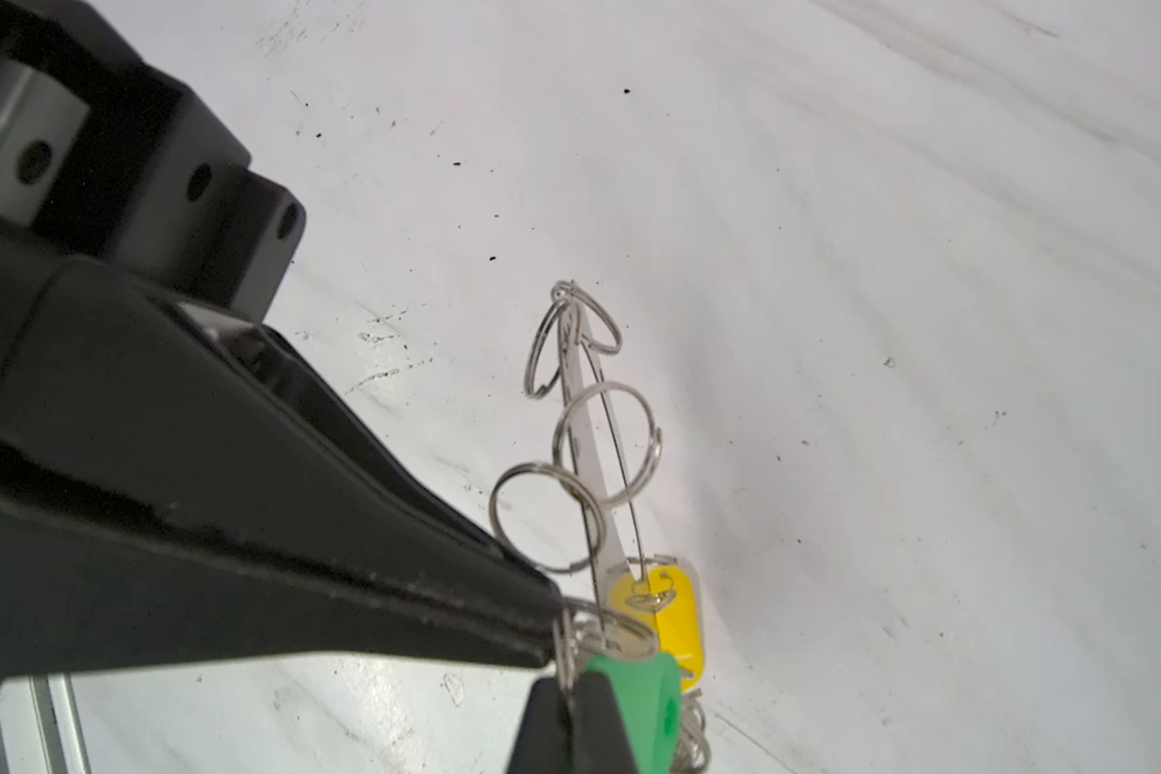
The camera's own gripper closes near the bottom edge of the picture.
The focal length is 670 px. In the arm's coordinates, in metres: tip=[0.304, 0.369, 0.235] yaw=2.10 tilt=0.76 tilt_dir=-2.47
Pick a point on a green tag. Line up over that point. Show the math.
Green tag: at (645, 682)
Going straight down, the gripper lands at: (622, 598)
Gap right in the image ≈ 0.012 m
Gap up in the image ≈ 0.001 m
Image right, in the arm's axes = (cos(yaw), sin(yaw)) = (cos(2.10), sin(2.10)) = (-0.505, 0.863)
Image up, in the arm's axes = (-sin(yaw), cos(yaw)) = (-0.863, -0.505)
Move = gap right × image right + gap up × image up = 0.012 × (-0.505, 0.863) + 0.001 × (-0.863, -0.505) = (-0.007, 0.010) m
Target = tip + move = (0.304, 0.369) + (-0.007, 0.010) = (0.297, 0.379) m
Length of the move = √((-0.007)² + 0.010²) = 0.012 m
Lined up already (within 0.02 m)? 0.012 < 0.02, so yes
